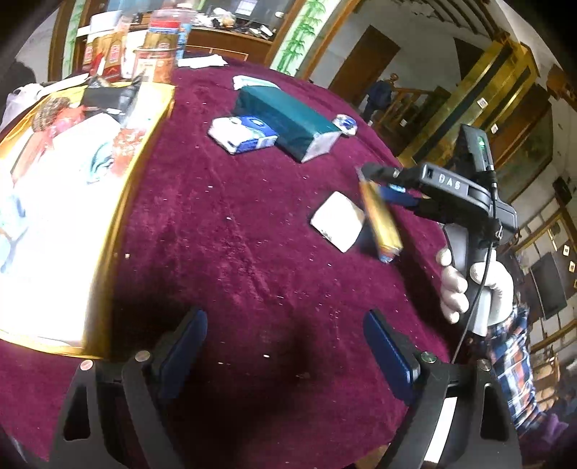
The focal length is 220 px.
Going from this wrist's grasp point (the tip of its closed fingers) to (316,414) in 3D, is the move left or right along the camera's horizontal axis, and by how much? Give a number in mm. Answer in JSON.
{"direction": "right", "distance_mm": 23}

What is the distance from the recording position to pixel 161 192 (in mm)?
170

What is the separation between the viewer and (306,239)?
0.213 metres

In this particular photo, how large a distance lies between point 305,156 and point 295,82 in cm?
51.0

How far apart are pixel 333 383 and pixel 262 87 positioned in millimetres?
386

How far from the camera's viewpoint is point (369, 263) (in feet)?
0.767

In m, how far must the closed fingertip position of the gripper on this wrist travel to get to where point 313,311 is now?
0.050

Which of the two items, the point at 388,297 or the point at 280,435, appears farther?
the point at 388,297

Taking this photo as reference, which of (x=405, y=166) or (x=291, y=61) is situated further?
(x=405, y=166)

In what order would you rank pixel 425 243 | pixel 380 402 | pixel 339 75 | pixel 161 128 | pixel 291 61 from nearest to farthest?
pixel 380 402 < pixel 161 128 < pixel 425 243 < pixel 291 61 < pixel 339 75

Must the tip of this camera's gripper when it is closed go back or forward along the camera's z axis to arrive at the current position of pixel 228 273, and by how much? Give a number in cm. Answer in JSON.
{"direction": "forward", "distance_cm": 2.9}

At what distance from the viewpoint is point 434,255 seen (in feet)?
1.063

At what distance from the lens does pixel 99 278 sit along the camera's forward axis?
0.285 feet

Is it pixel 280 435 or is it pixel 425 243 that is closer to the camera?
pixel 280 435

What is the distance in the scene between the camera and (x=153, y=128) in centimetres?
15.4

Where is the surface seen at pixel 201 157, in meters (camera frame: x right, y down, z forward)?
(-0.091, -0.099, 0.215)

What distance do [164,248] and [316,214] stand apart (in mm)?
150

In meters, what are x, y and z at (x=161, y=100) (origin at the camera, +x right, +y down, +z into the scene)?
(-0.143, -0.172, 0.183)

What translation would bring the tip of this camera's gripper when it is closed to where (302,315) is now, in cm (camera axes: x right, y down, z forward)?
(1.4, 1.7, 3.6)

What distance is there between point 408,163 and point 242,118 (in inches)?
90.59

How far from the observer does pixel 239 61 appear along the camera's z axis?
1.672 ft

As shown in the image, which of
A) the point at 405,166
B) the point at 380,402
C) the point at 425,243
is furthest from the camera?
the point at 405,166

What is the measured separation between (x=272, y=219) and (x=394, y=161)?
1.482ft

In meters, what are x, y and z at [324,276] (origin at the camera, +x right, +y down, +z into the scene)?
(0.035, 0.025, 0.196)

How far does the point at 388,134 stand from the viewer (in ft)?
8.948

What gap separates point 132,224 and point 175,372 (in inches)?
5.00

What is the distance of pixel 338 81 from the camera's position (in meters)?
3.649
